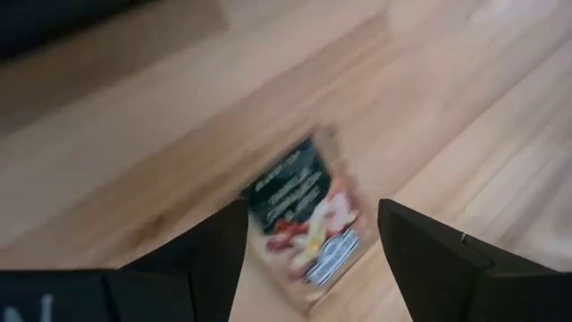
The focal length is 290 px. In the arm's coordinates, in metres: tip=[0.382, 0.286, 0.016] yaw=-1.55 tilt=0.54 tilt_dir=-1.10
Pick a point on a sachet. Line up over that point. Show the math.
Sachet: pixel (304, 228)
Where the gripper would land: (290, 202)
Error right in the image ≈ 0.009 m
Error up in the image ≈ -0.013 m
Image right, in the arm's axes = (cos(yaw), sin(yaw)) = (cos(-1.55), sin(-1.55)) = (0.021, -1.000)
Image up, in the arm's axes = (-sin(yaw), cos(yaw)) = (1.000, 0.021)
Move = error right * image right + error up * image up = 0.009 * (0.021, -1.000) + (-0.013) * (1.000, 0.021) = (-0.013, -0.009) m
Target = tip + move = (0.382, 0.286) + (-0.013, -0.009) = (0.369, 0.277) m
Distance to move = sqrt((-0.013)^2 + (-0.009)^2) = 0.016 m
Already lined up (within 0.02 m)? 0.016 < 0.02, so yes
